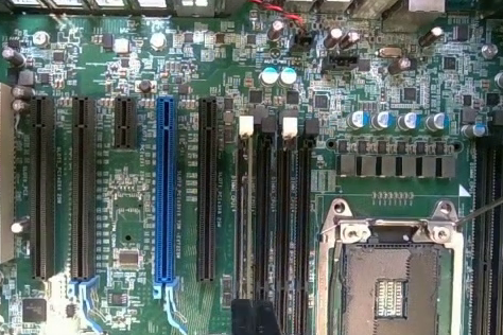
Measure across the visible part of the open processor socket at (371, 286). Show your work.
Actual size ~ 7.8 cm
Endpoints: (317, 285), (463, 288)
Size in pixels = sqrt((463 - 317)**2 + (288 - 285)**2) = 146 px
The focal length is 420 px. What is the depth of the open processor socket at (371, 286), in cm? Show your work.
Distance from the camera = focal length * actual size / size in pixels = 420 * 7.8 / 146 = 22.4 cm
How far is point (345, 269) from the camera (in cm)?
21.4
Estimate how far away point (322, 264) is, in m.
0.21
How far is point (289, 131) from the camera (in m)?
0.20
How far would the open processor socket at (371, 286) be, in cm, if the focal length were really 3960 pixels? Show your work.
Distance from the camera = focal length * actual size / size in pixels = 3960 * 7.8 / 146 = 211.6 cm
